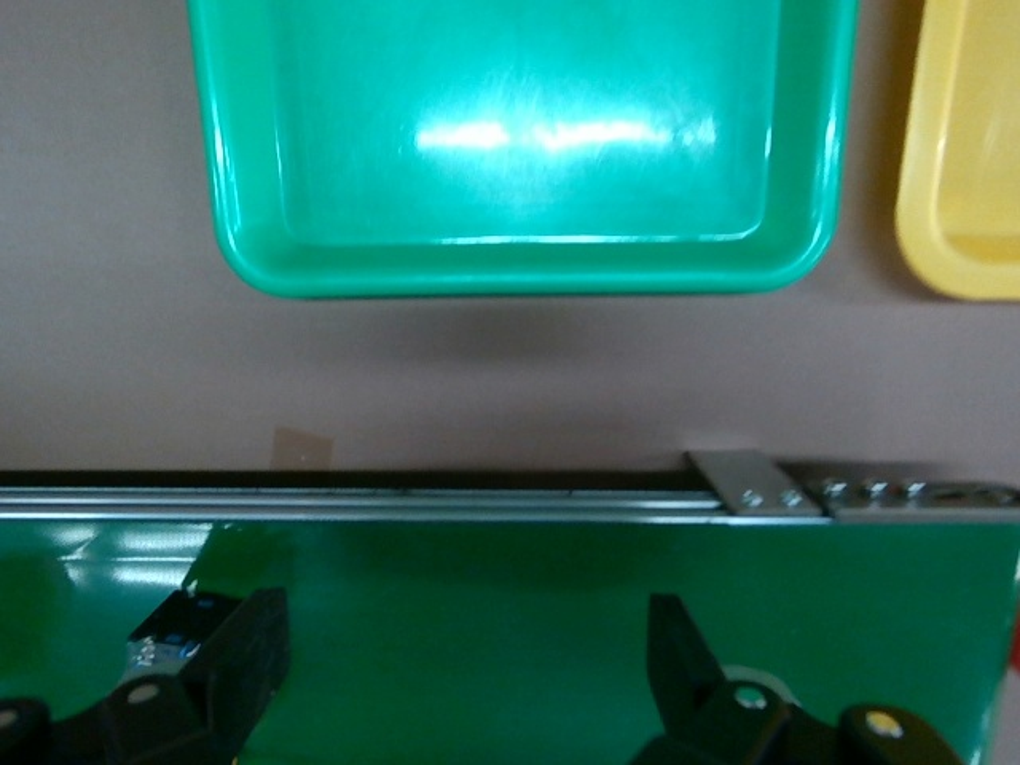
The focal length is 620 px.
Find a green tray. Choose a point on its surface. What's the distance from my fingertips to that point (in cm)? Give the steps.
Where the fingertips would meet: pixel (473, 609), depth ≈ 16.4 cm
Green tray: pixel (440, 147), depth ≈ 26.5 cm
Ahead = object depth - fingertip depth = 26.5 - 16.4 = 10.1 cm
Right of the fingertips ≈ -2.1 cm
Down from the fingertips ≈ -16.2 cm
Total distance = √(ahead² + right² + down²) = √(10.1² + (-2.1)² + (-16.2)²) = 19.2 cm
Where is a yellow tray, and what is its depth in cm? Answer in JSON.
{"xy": [958, 211], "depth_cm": 25.9}
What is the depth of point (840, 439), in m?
0.286
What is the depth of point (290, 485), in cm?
30.7
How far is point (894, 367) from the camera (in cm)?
27.7
